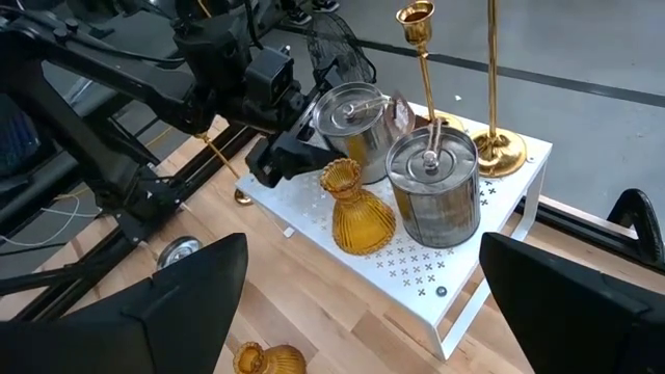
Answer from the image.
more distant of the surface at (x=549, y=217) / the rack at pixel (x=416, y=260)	The surface at (x=549, y=217).
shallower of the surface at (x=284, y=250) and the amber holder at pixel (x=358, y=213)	The amber holder at pixel (x=358, y=213).
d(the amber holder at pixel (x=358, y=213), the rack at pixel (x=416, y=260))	7cm.
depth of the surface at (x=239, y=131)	81cm.
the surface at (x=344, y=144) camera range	33cm.
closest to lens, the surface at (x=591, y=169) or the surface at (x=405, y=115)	The surface at (x=405, y=115).
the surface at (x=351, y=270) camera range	35cm.
